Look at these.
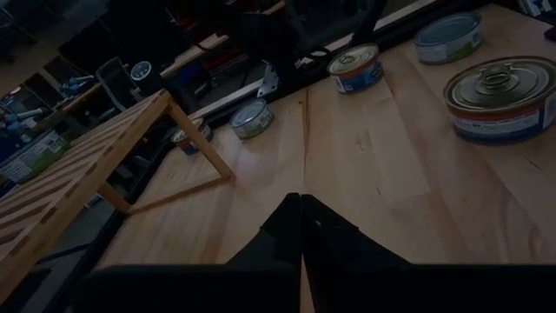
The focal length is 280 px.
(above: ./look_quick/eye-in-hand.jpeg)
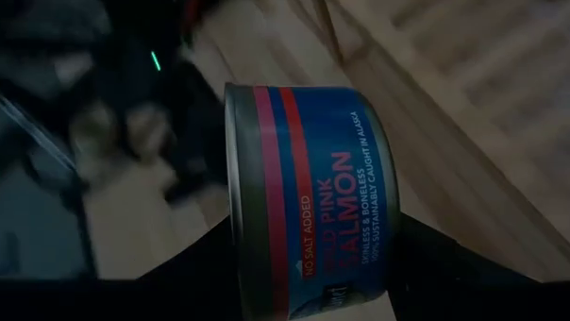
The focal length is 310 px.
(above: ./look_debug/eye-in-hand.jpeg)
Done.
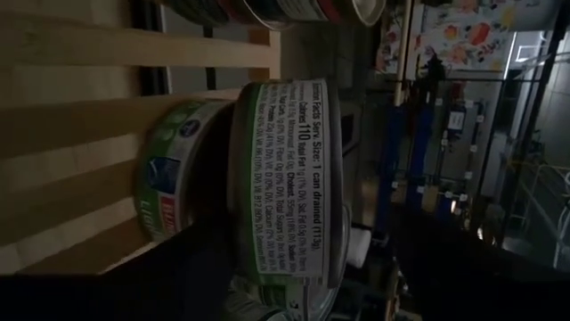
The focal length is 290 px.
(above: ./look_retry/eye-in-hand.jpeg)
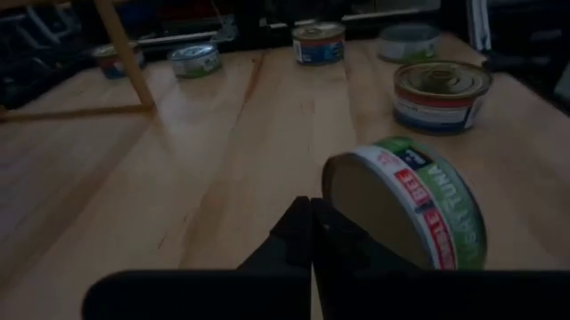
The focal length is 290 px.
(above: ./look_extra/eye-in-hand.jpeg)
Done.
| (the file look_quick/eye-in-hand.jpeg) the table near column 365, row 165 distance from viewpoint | 32 cm |
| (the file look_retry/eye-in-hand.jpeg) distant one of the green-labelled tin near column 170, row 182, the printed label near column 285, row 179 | The green-labelled tin |
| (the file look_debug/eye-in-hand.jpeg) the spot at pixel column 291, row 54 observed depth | 46 cm |
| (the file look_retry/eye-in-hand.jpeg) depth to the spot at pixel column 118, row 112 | 12 cm |
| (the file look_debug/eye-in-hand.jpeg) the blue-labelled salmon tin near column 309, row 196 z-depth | 8 cm |
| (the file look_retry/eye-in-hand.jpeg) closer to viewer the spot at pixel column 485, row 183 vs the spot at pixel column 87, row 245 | The spot at pixel column 87, row 245 |
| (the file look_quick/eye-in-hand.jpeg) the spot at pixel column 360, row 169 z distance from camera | 32 cm |
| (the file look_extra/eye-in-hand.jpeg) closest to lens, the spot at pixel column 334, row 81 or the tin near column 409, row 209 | The tin near column 409, row 209 |
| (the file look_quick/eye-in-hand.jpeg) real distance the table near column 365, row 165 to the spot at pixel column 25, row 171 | 43 cm |
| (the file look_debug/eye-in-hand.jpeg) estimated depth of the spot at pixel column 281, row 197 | 7 cm |
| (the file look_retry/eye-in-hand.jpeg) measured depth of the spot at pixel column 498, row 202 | 413 cm |
